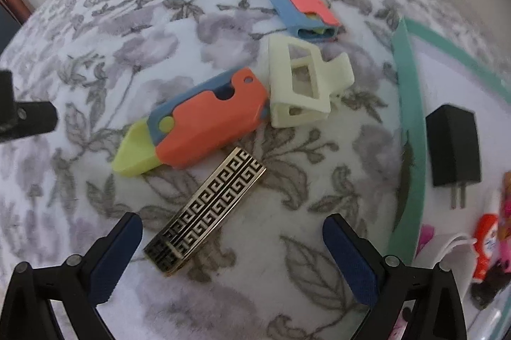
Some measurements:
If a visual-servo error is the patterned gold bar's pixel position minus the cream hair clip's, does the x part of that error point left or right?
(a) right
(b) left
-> b
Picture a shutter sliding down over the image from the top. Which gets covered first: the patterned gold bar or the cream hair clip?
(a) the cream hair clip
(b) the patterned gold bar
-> a
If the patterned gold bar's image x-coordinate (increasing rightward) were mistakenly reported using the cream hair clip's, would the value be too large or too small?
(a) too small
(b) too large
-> b
